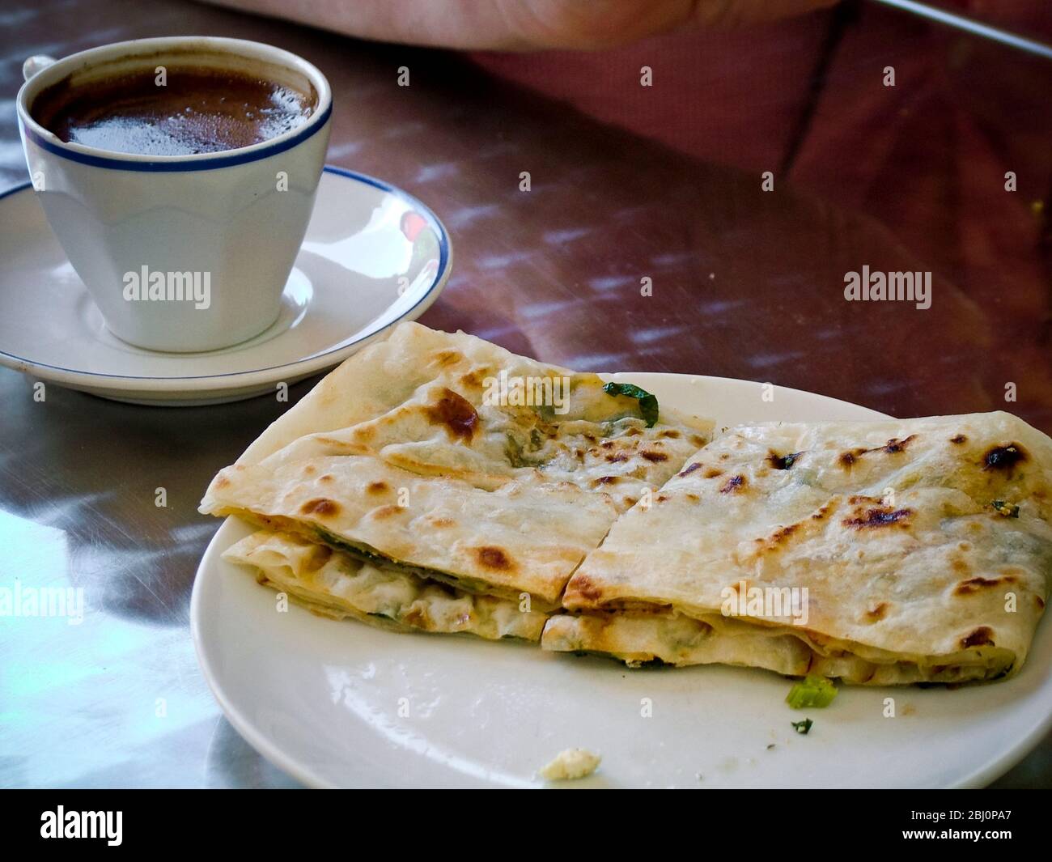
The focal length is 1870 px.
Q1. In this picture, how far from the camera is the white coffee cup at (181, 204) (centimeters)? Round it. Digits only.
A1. 39

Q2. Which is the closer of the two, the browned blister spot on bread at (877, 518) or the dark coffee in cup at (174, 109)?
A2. browned blister spot on bread

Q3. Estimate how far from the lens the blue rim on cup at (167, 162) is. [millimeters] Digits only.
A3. 384

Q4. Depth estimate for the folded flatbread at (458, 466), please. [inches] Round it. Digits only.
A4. 14

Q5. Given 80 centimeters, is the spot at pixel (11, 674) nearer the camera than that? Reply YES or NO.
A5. YES

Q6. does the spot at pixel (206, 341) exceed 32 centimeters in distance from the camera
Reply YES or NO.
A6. YES

